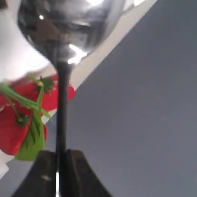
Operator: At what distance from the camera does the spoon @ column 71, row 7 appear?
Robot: approximately 9.0 centimeters
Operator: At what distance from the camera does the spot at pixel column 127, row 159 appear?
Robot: approximately 87.6 centimeters
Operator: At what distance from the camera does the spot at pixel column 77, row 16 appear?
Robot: approximately 9.2 centimeters
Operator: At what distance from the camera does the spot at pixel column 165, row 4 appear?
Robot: approximately 74.9 centimeters
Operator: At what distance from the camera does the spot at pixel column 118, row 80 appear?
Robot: approximately 84.1 centimeters
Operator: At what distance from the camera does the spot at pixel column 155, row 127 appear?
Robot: approximately 82.0 centimeters
